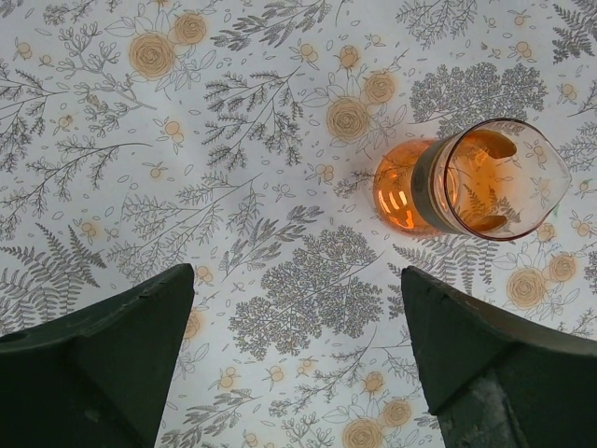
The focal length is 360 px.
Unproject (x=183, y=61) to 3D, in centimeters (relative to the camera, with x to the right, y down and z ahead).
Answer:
(-10.3, -14.7, 31.9)

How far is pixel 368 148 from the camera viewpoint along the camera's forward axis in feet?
1.096

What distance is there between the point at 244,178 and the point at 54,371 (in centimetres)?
27.2

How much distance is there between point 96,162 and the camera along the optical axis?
320mm

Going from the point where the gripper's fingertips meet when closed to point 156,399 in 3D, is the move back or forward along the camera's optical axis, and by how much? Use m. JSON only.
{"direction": "back", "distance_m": 0.037}

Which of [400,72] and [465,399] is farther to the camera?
[400,72]

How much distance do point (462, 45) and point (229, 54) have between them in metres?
0.213

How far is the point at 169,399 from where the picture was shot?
337 millimetres

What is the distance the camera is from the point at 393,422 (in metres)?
0.351

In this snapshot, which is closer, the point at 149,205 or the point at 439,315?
the point at 439,315

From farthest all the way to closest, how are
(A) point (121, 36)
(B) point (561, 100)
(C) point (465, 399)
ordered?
1. (B) point (561, 100)
2. (A) point (121, 36)
3. (C) point (465, 399)

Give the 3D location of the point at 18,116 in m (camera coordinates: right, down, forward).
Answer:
(-0.246, -0.097, 0.314)

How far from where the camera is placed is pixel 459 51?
0.334m

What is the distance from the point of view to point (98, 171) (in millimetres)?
321

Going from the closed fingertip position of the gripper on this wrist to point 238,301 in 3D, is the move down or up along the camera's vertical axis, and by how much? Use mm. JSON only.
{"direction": "down", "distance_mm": 49}

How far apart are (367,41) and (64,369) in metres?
0.342

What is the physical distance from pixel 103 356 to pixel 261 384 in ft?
0.936

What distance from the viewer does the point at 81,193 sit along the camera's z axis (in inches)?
12.64

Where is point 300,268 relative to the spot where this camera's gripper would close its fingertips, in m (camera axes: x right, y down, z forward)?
(0.003, 0.018, 0.188)

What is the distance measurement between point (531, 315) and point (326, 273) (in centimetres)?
20.8

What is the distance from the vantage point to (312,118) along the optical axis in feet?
1.080

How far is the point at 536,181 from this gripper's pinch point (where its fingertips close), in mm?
167

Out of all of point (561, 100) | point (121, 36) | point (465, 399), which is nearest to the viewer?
point (465, 399)

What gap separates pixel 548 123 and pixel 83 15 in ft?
1.426

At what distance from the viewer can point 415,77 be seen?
33.3 centimetres

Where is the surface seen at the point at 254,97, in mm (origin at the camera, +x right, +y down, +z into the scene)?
(-41, -116, 325)

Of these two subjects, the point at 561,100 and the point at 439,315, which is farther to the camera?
the point at 561,100
